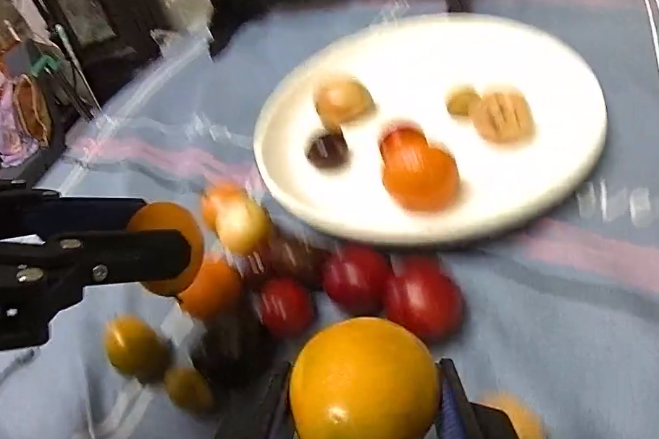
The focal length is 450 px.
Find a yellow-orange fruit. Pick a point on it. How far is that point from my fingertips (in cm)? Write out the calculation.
Where the fingertips would meet: at (372, 382), depth ≈ 12.9 cm
Yellow-orange fruit: at (363, 394), depth ≈ 9.3 cm
Forward = object depth - fingertip depth = 9.3 - 12.9 = -3.6 cm
Right of the fingertips ≈ -0.2 cm
Down from the fingertips ≈ -0.8 cm
Total distance = sqrt(forward^2 + right^2 + down^2) = sqrt((-3.6)^2 + (-0.2)^2 + (-0.8)^2) = 3.7 cm
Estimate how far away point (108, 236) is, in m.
0.130
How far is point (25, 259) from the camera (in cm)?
9.4
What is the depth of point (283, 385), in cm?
10.7
